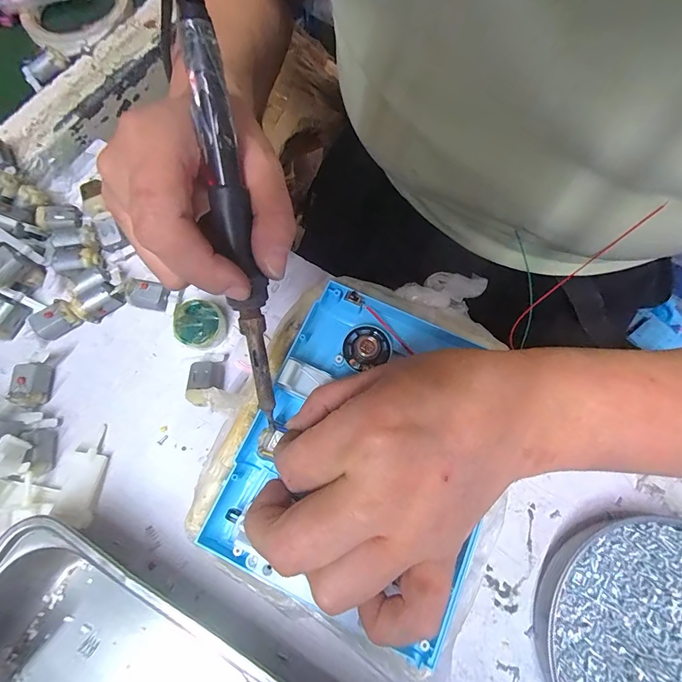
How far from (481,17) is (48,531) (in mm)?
315

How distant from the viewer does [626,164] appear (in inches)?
6.68

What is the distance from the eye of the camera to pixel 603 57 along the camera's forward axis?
0.474 ft

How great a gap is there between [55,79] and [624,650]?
22.46 inches

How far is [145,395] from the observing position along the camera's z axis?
0.835ft

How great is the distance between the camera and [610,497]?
243 millimetres

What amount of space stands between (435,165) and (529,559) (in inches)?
9.66

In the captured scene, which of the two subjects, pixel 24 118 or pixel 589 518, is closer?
pixel 589 518

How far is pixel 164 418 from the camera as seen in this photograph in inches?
9.90

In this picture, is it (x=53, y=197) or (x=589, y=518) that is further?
(x=53, y=197)

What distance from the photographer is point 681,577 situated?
21.8cm

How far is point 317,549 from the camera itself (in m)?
0.132

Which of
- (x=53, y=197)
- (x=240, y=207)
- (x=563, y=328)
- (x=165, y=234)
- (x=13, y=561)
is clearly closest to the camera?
(x=165, y=234)

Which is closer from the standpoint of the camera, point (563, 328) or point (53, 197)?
point (53, 197)

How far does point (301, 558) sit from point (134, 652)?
6.72 inches

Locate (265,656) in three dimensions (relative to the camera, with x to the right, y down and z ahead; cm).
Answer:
(-4.2, 17.7, 21.1)

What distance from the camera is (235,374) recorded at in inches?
10.31

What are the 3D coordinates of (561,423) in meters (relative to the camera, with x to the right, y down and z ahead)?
(0.093, 0.035, 0.159)

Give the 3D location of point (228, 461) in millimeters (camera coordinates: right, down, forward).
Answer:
(-62, 66, 208)

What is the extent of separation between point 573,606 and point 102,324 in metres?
0.350

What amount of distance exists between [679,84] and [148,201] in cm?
20.2

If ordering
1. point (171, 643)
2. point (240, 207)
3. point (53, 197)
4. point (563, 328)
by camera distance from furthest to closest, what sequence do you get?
point (563, 328), point (53, 197), point (171, 643), point (240, 207)

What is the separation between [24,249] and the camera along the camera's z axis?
253mm
